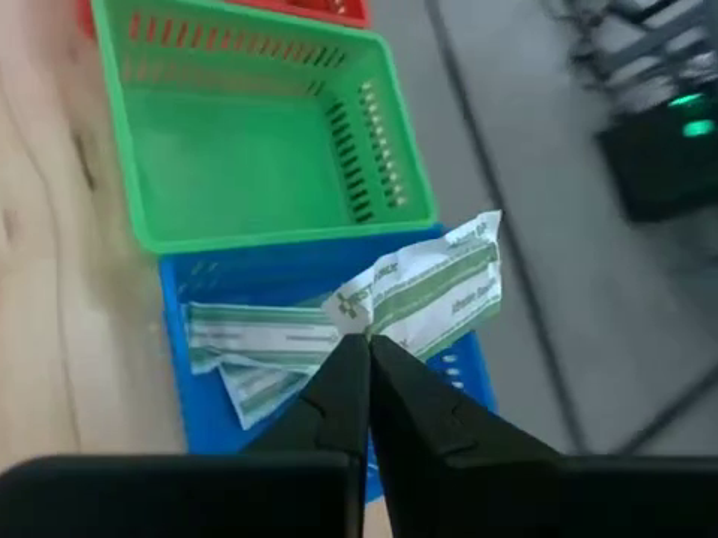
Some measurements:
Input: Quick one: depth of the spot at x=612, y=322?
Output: 210 centimeters.
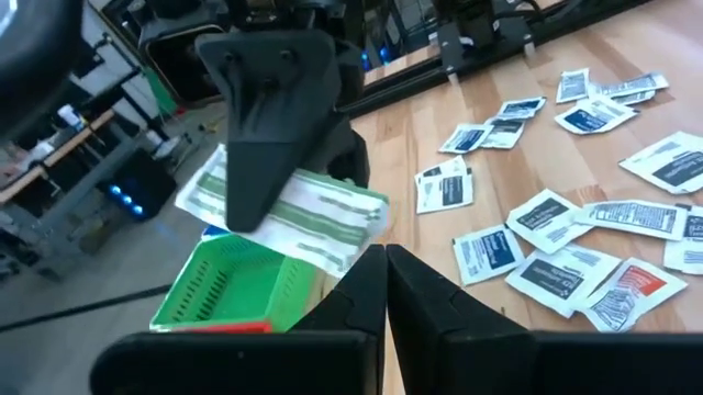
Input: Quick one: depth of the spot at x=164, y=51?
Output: 18 centimeters.
